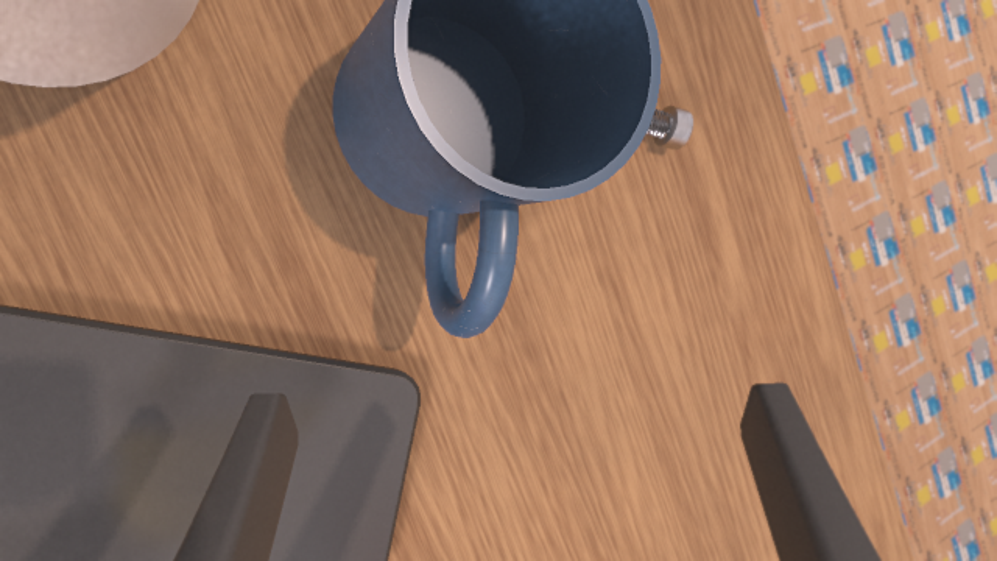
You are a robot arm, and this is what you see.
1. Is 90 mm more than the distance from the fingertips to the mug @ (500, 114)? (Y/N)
N.
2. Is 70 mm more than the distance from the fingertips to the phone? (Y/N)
N.
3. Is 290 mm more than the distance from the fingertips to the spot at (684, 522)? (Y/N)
Y.
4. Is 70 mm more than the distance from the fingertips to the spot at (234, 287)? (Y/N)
N.
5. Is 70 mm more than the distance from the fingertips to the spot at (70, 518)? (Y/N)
N.
